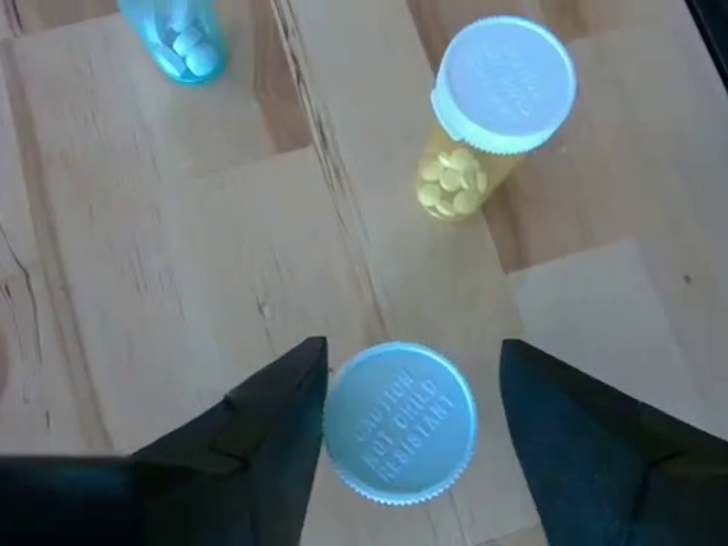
[INFO] which nearer the blue bottle seen at (399,423) or the surface at (621,34): The blue bottle seen at (399,423).
[INFO] the blue bottle seen at (399,423) ↔ the yellow bottle seen at (481,129) distance: 5.6 centimetres.
[INFO] the surface at (185,163) farther than the yellow bottle seen at (481,129) by: 6.3 centimetres.
[INFO] 3D distance between the surface at (185,163) and the surface at (709,119): 17.2 centimetres.
[INFO] Distance (the surface at (103,50), the surface at (545,448)): 17.5 centimetres.
